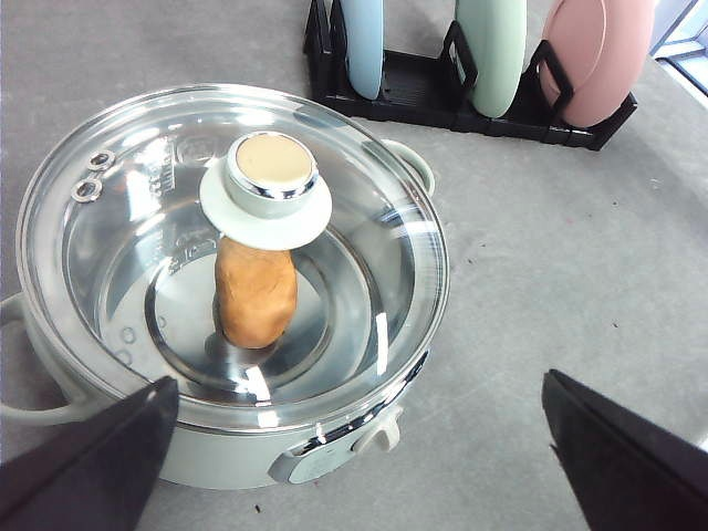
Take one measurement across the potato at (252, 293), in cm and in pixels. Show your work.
Physical size ≈ 5.3 cm
Edge pixels: (216, 293), (297, 293)
Size in pixels = 297 − 216 = 81 px
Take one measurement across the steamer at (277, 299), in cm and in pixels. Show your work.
Physical size ≈ 22.7 cm
Edge pixels: (16, 234), (431, 337)
Size in pixels = √((431 − 16)² + (337 − 234)²) = 428 px
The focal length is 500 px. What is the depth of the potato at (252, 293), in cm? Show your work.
Depth = focal length × physical size / size in pixels = 500 × 5.3 / 81 = 32.7 cm
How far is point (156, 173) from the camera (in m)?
0.349
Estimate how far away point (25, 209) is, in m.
0.265
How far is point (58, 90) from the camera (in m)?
0.500
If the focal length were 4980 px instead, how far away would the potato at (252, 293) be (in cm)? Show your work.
Depth = focal length × physical size / size in pixels = 4980 × 5.3 / 81 = 325.9 cm
